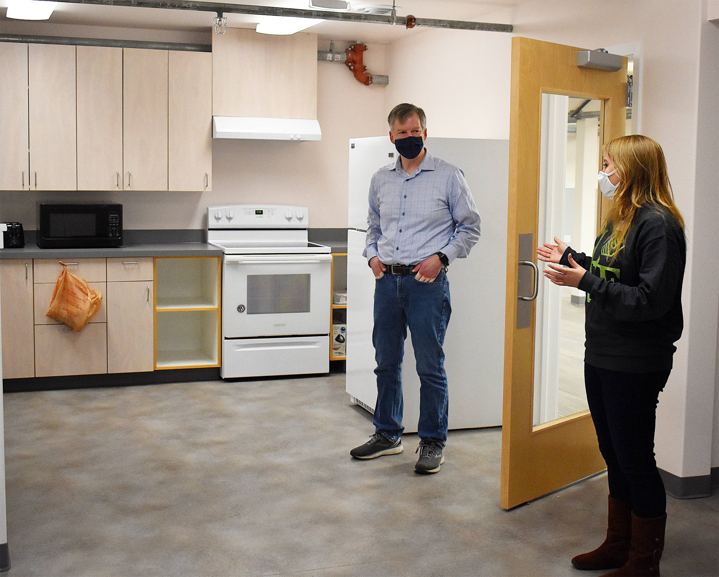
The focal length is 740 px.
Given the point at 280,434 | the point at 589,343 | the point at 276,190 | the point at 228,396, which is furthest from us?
the point at 276,190

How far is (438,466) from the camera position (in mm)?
3379

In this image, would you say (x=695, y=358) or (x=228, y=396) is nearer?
(x=695, y=358)

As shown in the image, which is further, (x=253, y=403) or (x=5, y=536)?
(x=253, y=403)

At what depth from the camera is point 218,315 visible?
4887 mm

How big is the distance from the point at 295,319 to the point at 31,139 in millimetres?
2034

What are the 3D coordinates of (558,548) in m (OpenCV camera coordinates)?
(0.71, 0.92, 2.64)

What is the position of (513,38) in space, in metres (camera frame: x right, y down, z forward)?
(0.55, -0.89, 2.62)

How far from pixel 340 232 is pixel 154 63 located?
1.87m

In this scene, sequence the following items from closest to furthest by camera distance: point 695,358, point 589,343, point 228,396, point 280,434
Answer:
point 589,343 < point 695,358 < point 280,434 < point 228,396

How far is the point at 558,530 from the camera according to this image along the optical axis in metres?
2.77

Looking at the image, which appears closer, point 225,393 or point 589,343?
point 589,343

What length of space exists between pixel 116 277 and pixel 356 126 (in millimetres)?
2260

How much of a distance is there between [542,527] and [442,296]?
1049mm

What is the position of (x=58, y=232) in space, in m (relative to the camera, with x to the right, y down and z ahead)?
(-1.93, -0.36, 4.74)

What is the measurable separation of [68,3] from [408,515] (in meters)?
3.51

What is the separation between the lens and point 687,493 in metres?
3.13

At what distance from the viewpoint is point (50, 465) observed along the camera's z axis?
338cm

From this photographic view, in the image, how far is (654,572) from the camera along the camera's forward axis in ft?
7.57

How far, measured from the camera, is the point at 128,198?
17.3 ft

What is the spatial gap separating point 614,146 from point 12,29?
14.0 feet

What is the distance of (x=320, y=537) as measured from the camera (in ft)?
8.91

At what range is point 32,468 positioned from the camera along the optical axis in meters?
3.35
